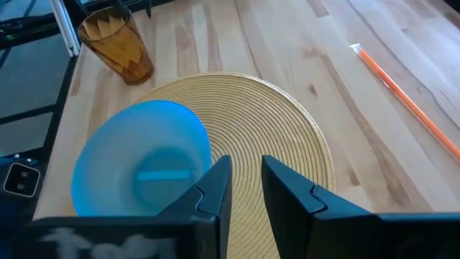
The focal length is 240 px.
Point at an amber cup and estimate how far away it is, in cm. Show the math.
Location: (106, 21)
Edges: (98, 56), (140, 38)
Apparent size = sqrt((140 - 98)^2 + (56 - 38)^2) = 46 px
Physical size ≈ 7.4 cm
Depth = focal length * physical size / apparent size = 240 * 7.4 / 46 = 38.6 cm
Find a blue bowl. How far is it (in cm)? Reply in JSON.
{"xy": [144, 158], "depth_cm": 34.5}
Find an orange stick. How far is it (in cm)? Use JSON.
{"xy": [356, 47], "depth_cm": 38.8}
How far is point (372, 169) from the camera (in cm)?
28.4
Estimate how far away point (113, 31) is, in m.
0.391
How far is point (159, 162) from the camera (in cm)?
34.1
